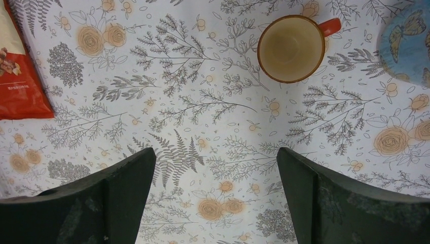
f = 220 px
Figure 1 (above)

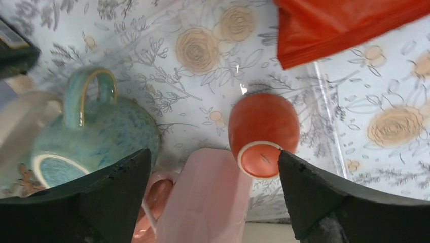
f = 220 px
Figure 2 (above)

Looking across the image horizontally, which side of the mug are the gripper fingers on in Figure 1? left
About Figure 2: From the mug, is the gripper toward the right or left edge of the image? right
